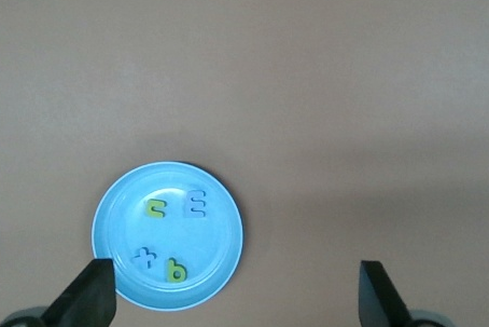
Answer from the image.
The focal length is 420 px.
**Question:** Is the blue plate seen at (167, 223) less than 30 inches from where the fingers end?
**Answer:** yes

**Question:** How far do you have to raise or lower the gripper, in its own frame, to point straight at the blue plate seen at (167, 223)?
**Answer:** 4.2 inches down

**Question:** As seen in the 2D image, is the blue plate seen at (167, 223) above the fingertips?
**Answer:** yes

